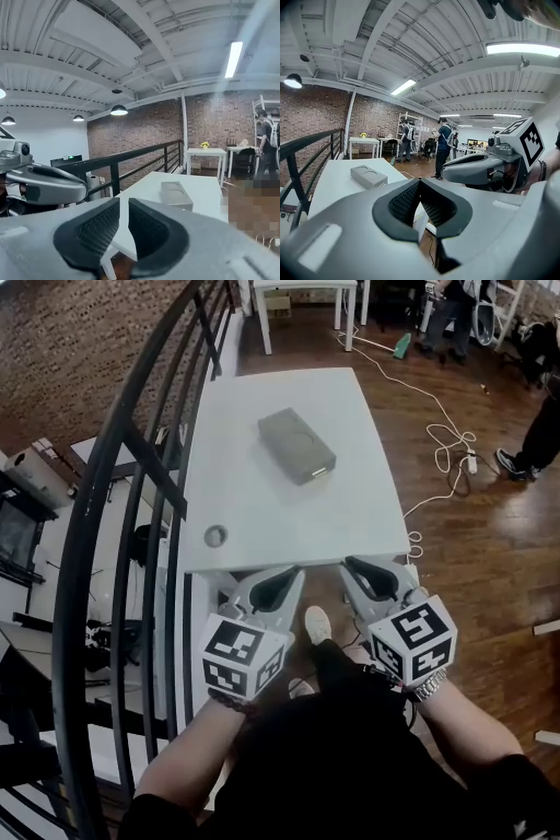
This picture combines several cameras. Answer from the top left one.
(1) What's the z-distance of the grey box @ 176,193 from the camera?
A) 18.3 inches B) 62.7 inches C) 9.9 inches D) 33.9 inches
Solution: A
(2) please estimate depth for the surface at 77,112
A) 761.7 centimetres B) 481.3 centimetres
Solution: B
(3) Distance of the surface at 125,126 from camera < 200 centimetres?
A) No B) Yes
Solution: A
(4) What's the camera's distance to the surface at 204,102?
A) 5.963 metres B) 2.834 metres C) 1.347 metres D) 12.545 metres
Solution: B
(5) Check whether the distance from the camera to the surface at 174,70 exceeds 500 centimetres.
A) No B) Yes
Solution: A
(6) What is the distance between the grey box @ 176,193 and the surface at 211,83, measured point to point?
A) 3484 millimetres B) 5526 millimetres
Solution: A
